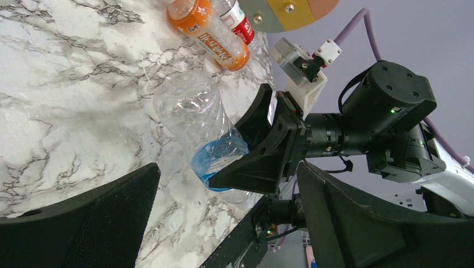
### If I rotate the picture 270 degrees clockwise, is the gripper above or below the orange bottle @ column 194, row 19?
above

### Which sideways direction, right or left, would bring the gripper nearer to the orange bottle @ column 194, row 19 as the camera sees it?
left

